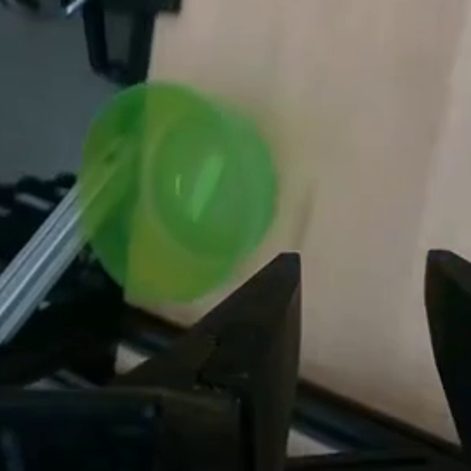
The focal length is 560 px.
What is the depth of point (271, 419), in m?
0.074
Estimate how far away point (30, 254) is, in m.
0.317
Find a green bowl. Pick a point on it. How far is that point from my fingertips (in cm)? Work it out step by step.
Where the fingertips would meet: at (360, 274), depth ~ 10.9 cm
Green bowl: at (179, 190), depth ~ 34.1 cm
Forward = object depth - fingertip depth = 34.1 - 10.9 = 23.2 cm
Right of the fingertips ~ -8.7 cm
Down from the fingertips ~ -1.1 cm
Total distance = sqrt(forward**2 + right**2 + down**2) = sqrt(23.2**2 + (-8.7)**2 + (-1.1)**2) = 24.8 cm
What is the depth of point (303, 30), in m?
0.306
